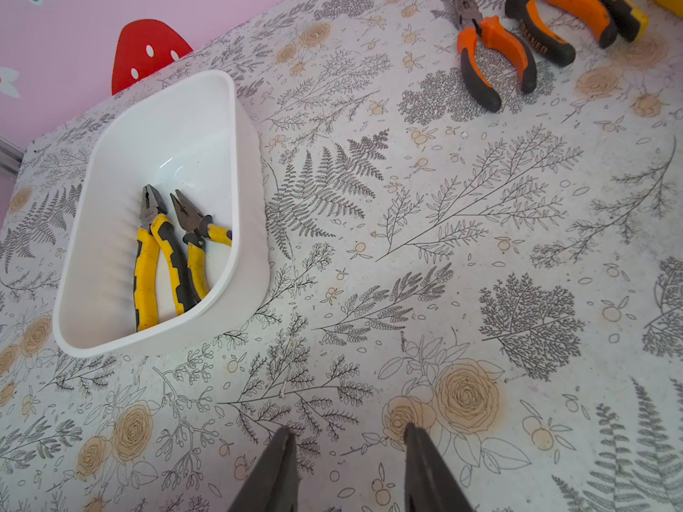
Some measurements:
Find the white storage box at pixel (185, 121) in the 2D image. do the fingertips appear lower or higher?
Lower
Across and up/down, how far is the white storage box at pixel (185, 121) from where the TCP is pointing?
Left by 18.2 centimetres / up by 4.7 centimetres
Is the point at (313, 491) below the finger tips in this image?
Yes
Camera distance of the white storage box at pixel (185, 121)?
34.5 centimetres
